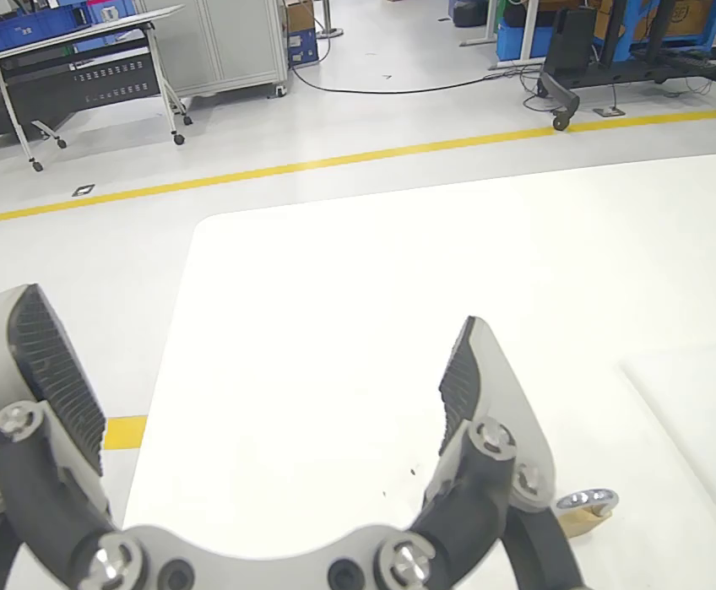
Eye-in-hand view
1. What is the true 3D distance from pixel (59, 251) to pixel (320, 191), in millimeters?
approx. 1382mm
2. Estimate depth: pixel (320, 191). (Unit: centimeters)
approx. 206.4cm
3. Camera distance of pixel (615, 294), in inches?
approx. 15.8in
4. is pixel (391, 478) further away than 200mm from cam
yes
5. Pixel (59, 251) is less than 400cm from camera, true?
yes
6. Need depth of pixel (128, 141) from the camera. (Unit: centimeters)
approx. 272.0cm
